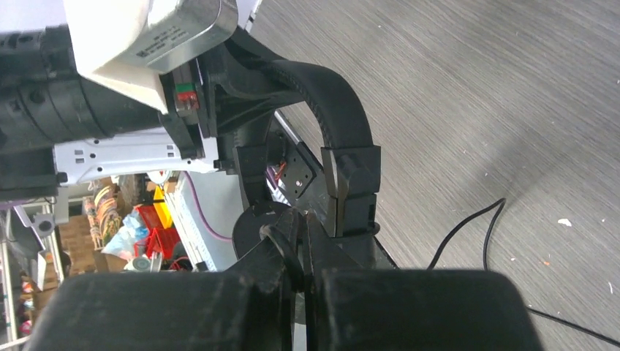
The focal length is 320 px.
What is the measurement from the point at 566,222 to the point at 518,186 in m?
0.05

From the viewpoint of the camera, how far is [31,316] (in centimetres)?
280.7

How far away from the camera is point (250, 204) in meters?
0.28

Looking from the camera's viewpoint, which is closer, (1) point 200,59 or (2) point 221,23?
(2) point 221,23

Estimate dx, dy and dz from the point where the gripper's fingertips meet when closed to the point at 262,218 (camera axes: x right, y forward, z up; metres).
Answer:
(-0.034, 0.119, -0.015)

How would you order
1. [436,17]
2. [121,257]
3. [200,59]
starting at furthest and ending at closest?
[121,257]
[436,17]
[200,59]

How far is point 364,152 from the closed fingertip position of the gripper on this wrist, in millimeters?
45

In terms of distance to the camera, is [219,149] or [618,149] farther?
[219,149]

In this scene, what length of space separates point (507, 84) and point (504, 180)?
0.10 m

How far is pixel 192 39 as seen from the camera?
97 mm

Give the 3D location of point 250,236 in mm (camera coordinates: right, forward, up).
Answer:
(-46, 260, -47)

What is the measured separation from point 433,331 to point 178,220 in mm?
1048

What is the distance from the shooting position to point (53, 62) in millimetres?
142

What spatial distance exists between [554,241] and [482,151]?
0.11 m

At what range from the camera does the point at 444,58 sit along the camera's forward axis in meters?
0.37

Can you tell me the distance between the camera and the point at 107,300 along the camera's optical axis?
0.106 feet

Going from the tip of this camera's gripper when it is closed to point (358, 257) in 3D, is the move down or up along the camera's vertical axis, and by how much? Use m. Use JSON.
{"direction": "down", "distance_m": 0.023}

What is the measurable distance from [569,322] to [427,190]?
0.622 ft

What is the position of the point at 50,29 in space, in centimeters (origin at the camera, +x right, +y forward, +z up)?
(-12.0, 14.7, 7.0)

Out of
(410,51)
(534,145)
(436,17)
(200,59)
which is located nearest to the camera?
(200,59)

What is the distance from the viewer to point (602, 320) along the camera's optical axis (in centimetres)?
29.3

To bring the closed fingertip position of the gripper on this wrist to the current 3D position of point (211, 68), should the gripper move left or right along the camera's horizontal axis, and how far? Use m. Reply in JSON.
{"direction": "left", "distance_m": 0.038}

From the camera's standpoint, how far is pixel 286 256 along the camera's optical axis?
3.51 inches

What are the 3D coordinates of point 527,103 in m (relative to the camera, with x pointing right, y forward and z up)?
(0.224, 0.317, 0.077)

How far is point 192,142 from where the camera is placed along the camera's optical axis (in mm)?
193

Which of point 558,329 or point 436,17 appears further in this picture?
point 436,17

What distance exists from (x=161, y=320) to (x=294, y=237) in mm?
77
